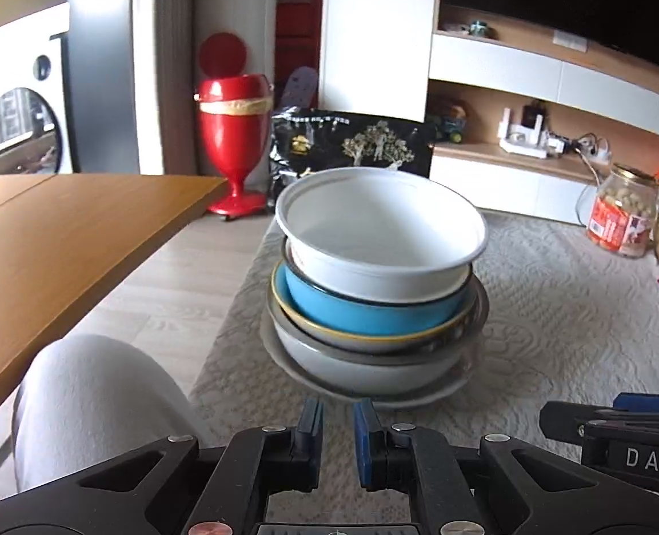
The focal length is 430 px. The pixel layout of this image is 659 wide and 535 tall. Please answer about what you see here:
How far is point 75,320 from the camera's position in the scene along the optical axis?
244 mm

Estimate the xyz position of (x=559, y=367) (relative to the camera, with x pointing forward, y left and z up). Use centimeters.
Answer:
(37.4, -23.0, -9.6)

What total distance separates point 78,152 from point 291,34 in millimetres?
1103

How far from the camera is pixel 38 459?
14.7 cm

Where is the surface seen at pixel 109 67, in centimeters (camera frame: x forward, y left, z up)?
(133.9, 82.9, 77.8)

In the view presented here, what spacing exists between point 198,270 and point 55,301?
1.106 metres

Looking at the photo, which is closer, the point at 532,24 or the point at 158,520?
the point at 158,520

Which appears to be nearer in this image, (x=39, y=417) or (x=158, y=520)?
(x=158, y=520)

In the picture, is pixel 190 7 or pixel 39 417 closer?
pixel 39 417

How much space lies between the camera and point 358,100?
1768 mm

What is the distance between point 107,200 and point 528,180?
1858 millimetres

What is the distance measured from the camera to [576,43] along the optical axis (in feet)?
5.255

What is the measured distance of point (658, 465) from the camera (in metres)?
0.092

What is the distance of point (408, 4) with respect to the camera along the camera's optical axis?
1521 mm

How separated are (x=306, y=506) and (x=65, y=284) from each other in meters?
0.227

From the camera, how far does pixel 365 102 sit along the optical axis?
5.795ft

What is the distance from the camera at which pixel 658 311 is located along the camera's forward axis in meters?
0.475
